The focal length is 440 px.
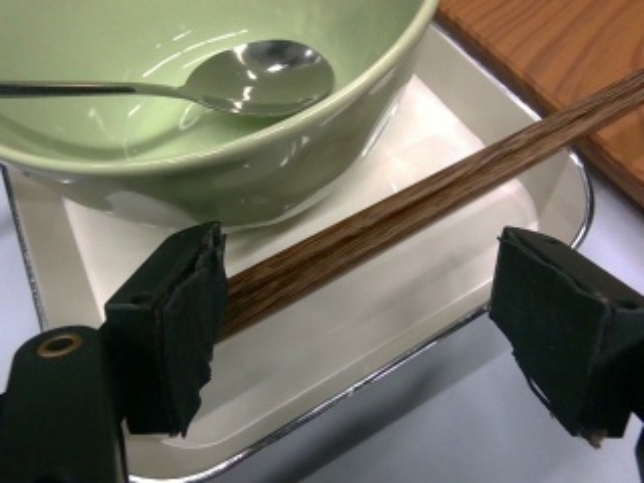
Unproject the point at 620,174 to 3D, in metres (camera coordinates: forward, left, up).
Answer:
(0.130, -0.089, 0.020)

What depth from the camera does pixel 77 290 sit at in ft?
0.428

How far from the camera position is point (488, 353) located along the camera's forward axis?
117 millimetres

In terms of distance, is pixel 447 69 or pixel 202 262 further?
pixel 447 69

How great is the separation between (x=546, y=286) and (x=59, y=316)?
0.392ft

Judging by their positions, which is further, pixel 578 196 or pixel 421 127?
pixel 421 127

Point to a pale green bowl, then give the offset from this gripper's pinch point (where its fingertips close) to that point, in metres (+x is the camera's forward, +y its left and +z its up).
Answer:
[166, 111], offset (0.040, 0.065, 0.052)

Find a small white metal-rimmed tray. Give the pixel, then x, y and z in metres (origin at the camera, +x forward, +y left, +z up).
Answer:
(455, 302), at (0.123, -0.038, -0.017)

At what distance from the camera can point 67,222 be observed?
0.483 feet

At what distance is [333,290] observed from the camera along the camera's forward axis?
128mm

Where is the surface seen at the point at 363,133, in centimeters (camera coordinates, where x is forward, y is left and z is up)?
(9.7, -0.9, 2.4)

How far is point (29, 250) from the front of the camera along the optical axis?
12.5cm

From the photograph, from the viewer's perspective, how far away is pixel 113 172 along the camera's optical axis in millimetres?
74

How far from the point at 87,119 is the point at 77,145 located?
0.011 meters

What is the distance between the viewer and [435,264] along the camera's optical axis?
0.423 ft

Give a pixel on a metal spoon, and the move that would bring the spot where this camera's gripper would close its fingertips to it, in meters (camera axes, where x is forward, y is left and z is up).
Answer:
(266,77), offset (0.028, 0.028, 0.060)

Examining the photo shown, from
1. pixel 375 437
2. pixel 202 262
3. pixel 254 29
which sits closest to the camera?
pixel 202 262

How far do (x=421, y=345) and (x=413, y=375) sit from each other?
0.019 metres

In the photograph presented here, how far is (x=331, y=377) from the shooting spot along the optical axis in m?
0.117

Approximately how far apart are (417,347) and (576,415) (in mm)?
36
